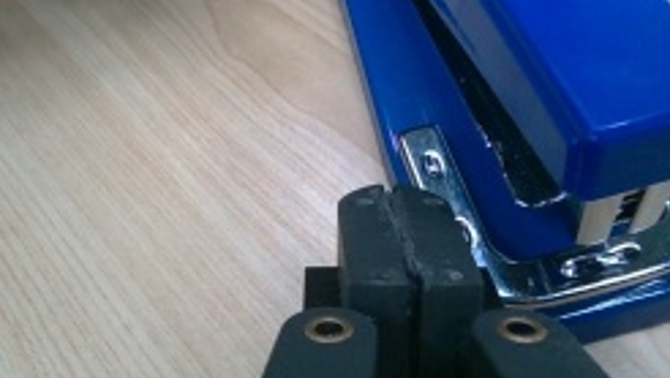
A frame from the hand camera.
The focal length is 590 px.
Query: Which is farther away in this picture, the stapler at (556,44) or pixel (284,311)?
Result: pixel (284,311)
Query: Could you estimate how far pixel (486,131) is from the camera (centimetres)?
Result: about 12.5 centimetres
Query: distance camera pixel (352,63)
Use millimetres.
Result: about 167 millimetres
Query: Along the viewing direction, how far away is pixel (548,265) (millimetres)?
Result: about 108 millimetres
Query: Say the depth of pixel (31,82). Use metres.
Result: about 0.184 metres
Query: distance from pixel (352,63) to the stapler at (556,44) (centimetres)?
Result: about 9.2 centimetres
